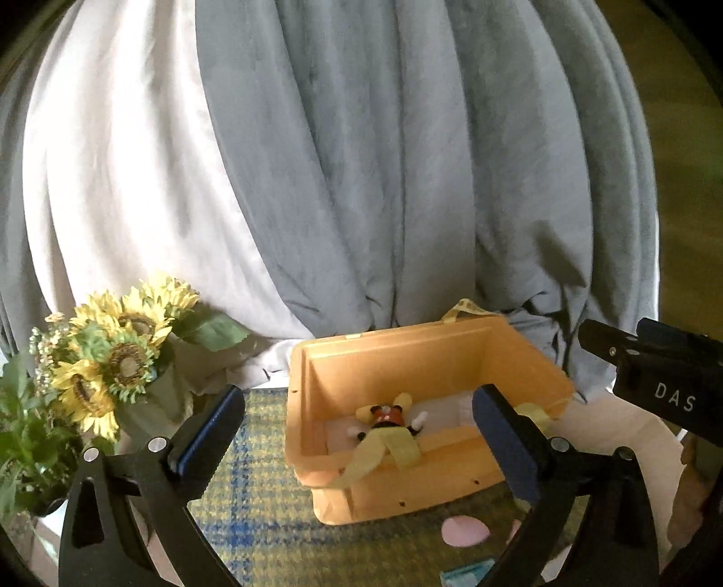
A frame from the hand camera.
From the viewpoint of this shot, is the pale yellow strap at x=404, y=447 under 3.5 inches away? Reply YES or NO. NO
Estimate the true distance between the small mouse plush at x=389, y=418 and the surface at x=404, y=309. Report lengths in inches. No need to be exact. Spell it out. Six inches
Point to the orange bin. x=420, y=348
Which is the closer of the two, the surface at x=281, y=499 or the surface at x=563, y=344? The surface at x=281, y=499
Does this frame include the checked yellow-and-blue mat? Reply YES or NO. YES
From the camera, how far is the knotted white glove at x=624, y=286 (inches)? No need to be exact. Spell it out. Knotted white glove not visible
